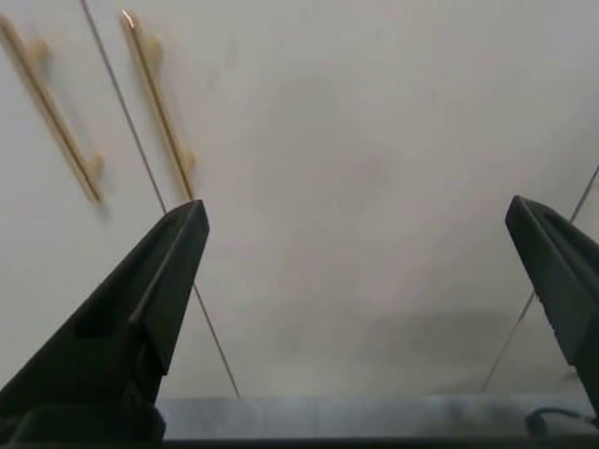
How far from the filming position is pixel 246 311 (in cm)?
52.2

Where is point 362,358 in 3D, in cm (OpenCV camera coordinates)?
(9.7, 20.3, 60.6)

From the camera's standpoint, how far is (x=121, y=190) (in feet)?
1.27

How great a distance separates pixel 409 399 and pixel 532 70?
69.3 cm

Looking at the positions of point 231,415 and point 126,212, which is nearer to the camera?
point 126,212

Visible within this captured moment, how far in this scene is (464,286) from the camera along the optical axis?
0.47 meters

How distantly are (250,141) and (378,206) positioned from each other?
0.445 feet

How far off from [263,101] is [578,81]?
241mm

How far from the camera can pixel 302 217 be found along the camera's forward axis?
40.3cm

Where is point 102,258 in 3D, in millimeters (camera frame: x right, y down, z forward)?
(-214, 38, 459)

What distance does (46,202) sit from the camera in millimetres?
402

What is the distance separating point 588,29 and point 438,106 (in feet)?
0.36

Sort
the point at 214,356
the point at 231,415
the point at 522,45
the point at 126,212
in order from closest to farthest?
the point at 522,45 < the point at 126,212 < the point at 214,356 < the point at 231,415

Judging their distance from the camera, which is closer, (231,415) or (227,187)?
(227,187)

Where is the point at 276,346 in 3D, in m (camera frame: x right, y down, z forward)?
(-0.032, 0.175, 0.585)

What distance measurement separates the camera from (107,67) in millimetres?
305

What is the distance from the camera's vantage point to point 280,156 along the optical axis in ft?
1.16

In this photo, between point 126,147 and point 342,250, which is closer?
point 126,147

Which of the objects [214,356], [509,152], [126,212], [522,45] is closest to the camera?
[522,45]

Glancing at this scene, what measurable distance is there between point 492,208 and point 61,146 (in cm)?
38.8

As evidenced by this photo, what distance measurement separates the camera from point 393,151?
343mm

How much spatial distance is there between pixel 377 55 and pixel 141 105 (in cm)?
18.4

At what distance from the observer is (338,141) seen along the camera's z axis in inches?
13.34
